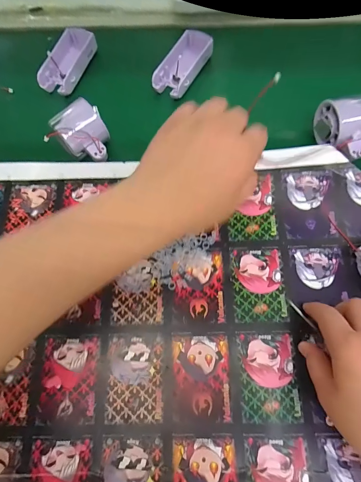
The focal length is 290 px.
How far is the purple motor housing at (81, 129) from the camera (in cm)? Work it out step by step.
Endpoints: (44, 136), (109, 136)
Physical size ~ 8.5 cm
Apparent size = 109 - 44 = 65 px
Distance from the camera = focal length * physical size / apparent size = 290 * 8.5 / 65 = 37.9 cm
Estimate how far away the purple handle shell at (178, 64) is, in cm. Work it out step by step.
Endpoints: (203, 32), (159, 94)
Physical size ~ 11.2 cm
Apparent size = sqrt((203 - 159)**2 + (94 - 32)**2) = 76 px
Distance from the camera = focal length * physical size / apparent size = 290 * 11.2 / 76 = 42.7 cm
